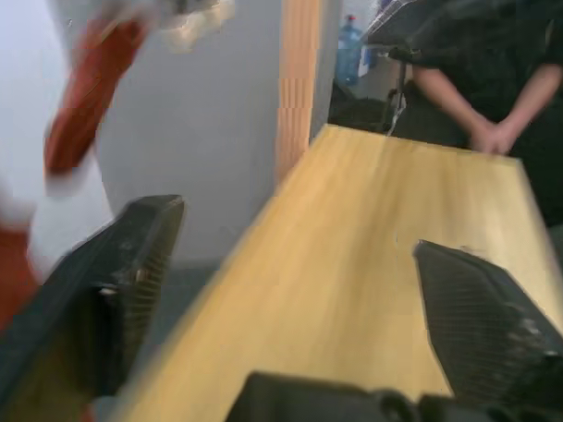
The spot at <443, 176> sits 18.8 inches from the camera.
Measured from the camera, the farther of the spot at <517, 94> and the spot at <110, 336> is the spot at <517, 94>.
Looking through the camera, the spot at <480, 208> is about 16.5 inches away.
The z-distance from the camera to the spot at <101, 309> is 2.5 inches.
